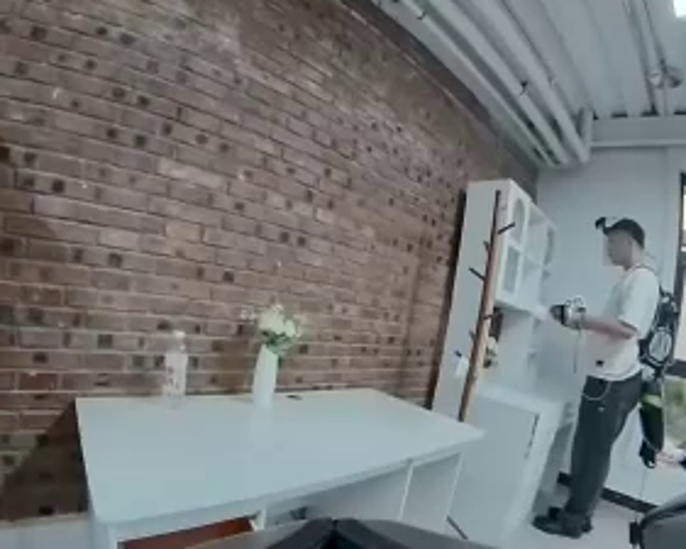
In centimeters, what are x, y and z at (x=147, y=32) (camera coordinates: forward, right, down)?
(94.9, -55.9, -73.9)

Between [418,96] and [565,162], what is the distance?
1.598 meters

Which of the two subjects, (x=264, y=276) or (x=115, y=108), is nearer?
(x=115, y=108)

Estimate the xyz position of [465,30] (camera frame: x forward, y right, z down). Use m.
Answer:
(1.626, 0.580, -1.184)

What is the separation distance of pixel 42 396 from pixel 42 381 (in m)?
0.041

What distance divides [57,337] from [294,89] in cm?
113.6

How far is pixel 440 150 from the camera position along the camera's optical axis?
197.8 cm

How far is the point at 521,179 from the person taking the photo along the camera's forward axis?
278.3 centimetres

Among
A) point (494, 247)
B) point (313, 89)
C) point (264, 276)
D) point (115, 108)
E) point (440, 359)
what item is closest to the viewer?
point (115, 108)

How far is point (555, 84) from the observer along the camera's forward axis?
234.4cm

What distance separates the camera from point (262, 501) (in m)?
0.607

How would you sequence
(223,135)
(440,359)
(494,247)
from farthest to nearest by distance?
(440,359) → (494,247) → (223,135)

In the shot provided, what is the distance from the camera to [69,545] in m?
0.746

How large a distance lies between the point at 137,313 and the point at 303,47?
113.1 cm

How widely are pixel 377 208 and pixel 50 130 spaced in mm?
1247

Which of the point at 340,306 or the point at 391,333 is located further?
the point at 391,333

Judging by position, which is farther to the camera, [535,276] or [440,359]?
[535,276]

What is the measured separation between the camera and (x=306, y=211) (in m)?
1.386

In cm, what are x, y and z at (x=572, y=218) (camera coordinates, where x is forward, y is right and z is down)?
(274.3, 182.6, -49.7)

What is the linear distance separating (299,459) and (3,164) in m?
1.040

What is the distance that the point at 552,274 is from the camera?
2751 mm

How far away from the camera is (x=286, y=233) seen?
4.357 feet

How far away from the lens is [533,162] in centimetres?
295.0
